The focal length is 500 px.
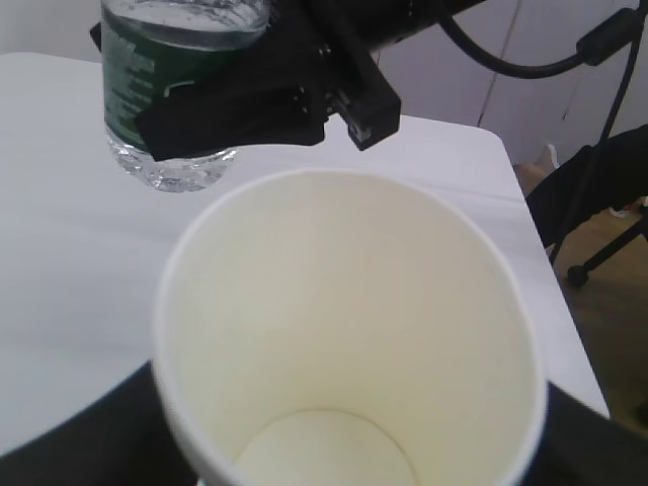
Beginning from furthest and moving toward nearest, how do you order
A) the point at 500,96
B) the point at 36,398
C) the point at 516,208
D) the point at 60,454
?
the point at 500,96 > the point at 516,208 > the point at 36,398 > the point at 60,454

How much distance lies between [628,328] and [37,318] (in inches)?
52.16

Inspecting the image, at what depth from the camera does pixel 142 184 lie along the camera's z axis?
0.386 meters

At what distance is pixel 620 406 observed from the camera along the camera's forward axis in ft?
3.393

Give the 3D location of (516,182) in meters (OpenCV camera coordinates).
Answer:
(0.179, -0.041, 0.466)

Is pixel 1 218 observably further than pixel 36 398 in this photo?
Yes

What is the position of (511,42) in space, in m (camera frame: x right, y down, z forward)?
(0.580, -0.570, 1.553)

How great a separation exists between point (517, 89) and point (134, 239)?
1576mm

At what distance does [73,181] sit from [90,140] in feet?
0.220

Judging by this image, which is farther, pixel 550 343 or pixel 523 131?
pixel 523 131

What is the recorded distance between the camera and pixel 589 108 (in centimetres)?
165.3

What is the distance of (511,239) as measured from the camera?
1.276 feet

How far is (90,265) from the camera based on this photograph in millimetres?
307

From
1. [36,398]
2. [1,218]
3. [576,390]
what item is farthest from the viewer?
[1,218]

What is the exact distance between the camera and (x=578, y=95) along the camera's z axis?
162.9 cm

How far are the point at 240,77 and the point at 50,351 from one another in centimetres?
18.1

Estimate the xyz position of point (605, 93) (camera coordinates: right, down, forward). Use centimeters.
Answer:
(90.7, -42.8, 161.9)

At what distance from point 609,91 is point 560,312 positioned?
157.3 cm

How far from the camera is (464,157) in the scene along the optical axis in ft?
1.632

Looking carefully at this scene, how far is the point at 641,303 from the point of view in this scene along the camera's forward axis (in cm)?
131.0

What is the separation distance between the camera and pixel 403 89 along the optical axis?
1.667 meters

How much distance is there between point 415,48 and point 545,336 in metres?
1.429

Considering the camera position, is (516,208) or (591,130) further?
(591,130)
